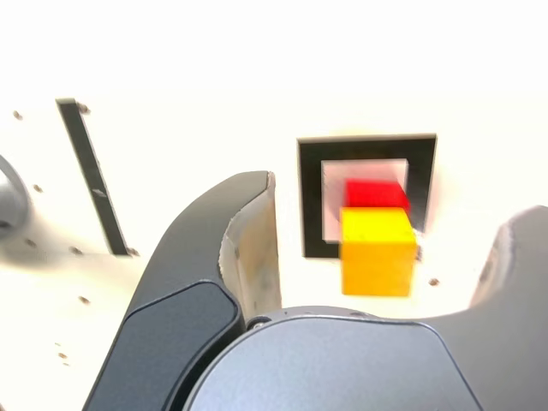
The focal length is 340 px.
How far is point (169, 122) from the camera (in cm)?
25.8
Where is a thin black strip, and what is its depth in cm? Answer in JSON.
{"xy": [69, 110], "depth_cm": 26.7}
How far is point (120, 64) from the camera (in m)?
0.245
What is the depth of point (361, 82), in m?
0.224
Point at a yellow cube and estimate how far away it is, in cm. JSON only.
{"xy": [379, 241], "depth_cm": 18.9}
